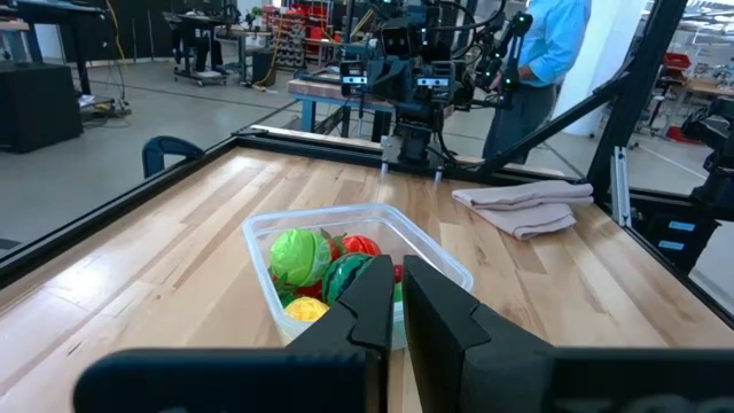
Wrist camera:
Q1. Which is the more faraway one, the point at <156, 202> or the point at <13, 203>?
A1. The point at <13, 203>

Q2. farther from camera: the point at <29, 86> than the point at <233, 308>?
A2. Yes

Q3. What's the depth of the point at <557, 150> in this frame, in centimetres? Round it. Write numbers in words.
A3. Three hundred sixty-three centimetres

Q4. So which is further, the point at <90, 156> or the point at <127, 263>?
A4. The point at <90, 156>

Q5. The point at <127, 263> to the point at <13, 203>, how far, in centimetres? Round it. Write numbers in words.
A5. Two hundred fifty-one centimetres

Q6. Calculate the distance from the point at <156, 202> to the point at <233, 308>. Answer in centimetres. Round it. Write numbers in words.
A6. Twenty-six centimetres

Q7. What distance separates the point at <557, 150> from the point at <90, 156>, in centimetres? Round it. Write numbers in words.
A7. Four hundred ten centimetres

